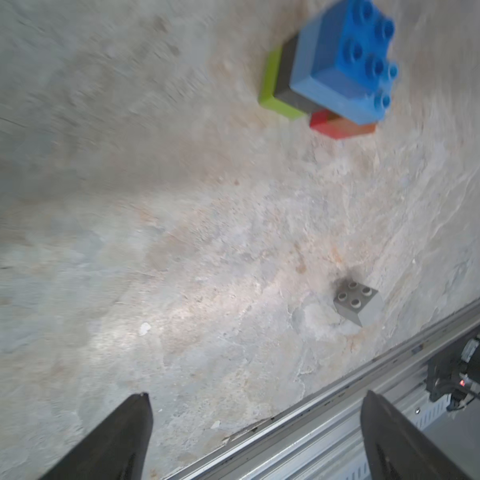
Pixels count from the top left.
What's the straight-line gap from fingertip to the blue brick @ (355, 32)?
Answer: 0.159 m
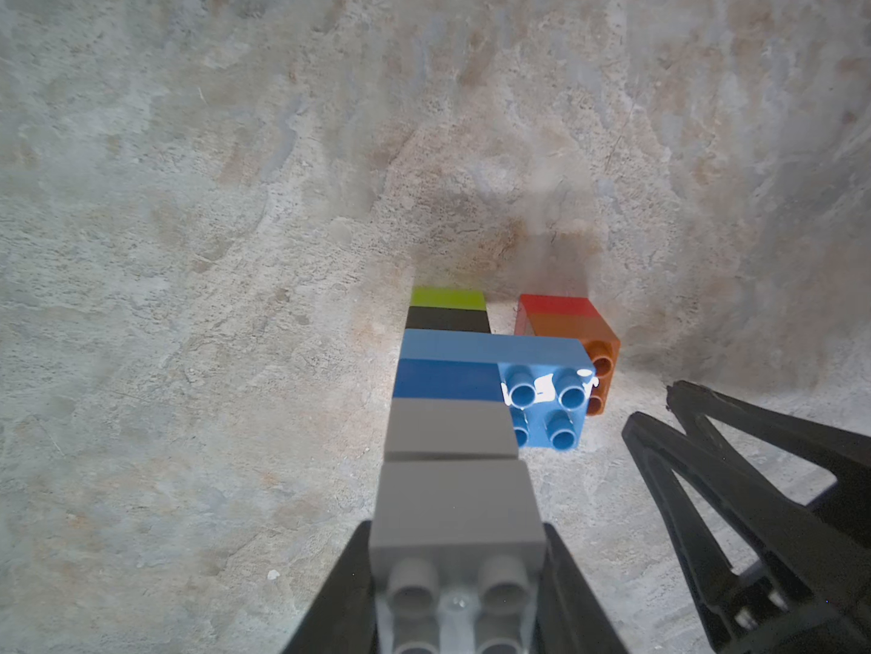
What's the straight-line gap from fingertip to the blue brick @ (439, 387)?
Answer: 0.035 m
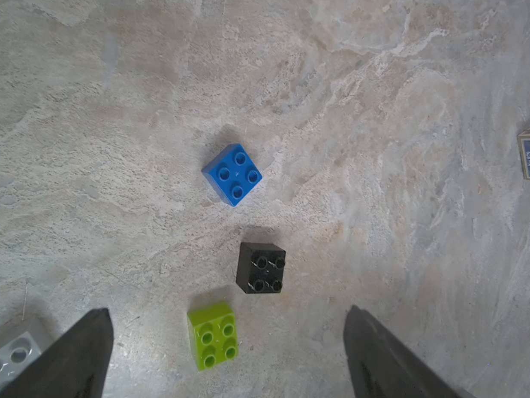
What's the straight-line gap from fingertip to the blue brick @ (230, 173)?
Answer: 0.114 m
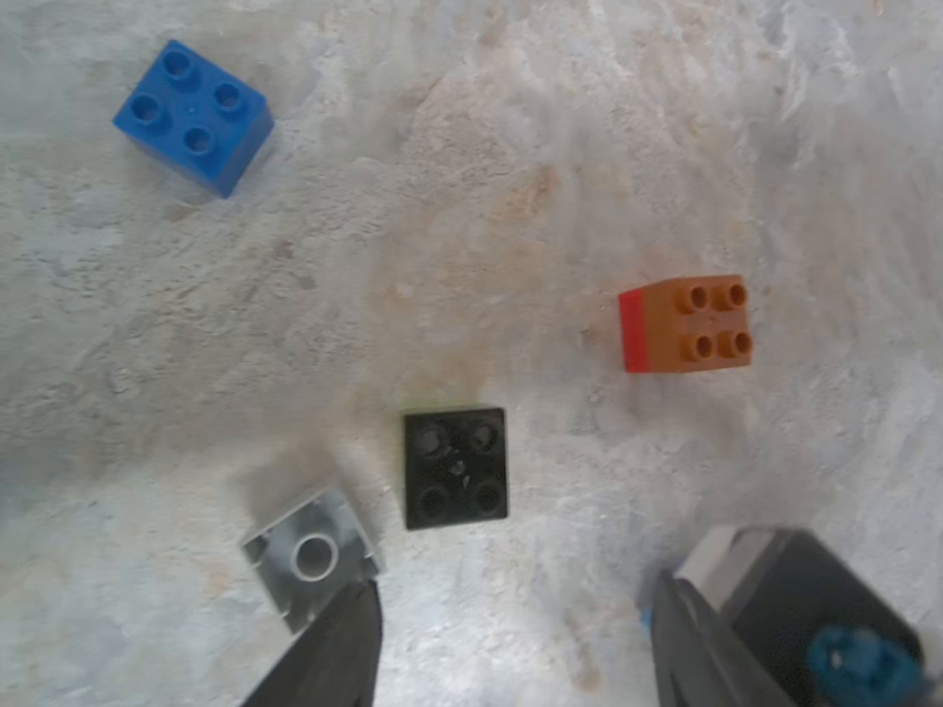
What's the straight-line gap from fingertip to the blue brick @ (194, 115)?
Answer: 0.157 m
